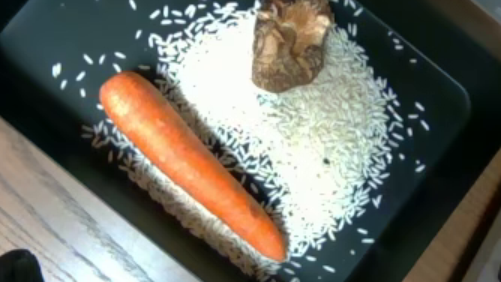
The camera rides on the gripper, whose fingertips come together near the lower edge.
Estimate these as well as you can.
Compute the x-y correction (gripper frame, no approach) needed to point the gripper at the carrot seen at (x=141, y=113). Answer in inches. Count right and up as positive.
[-2.7, -1.8]
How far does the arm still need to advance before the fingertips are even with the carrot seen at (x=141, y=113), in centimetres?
15.3
